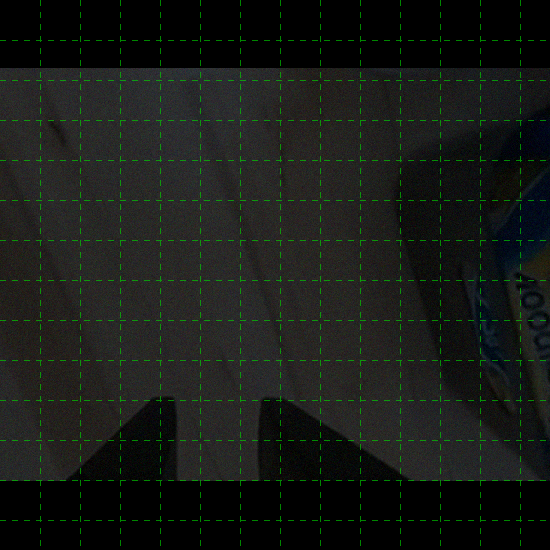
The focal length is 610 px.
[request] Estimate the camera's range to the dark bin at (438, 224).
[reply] About 23.3 cm
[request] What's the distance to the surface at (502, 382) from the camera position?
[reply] About 22.6 cm
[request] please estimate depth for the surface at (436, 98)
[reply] About 26.9 cm
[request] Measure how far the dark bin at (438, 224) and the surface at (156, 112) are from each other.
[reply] About 11.5 cm
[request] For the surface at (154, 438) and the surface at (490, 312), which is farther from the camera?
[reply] The surface at (490, 312)
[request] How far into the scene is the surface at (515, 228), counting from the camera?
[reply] About 19.3 cm
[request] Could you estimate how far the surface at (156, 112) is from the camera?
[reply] About 24.2 cm
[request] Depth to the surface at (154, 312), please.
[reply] About 25.3 cm
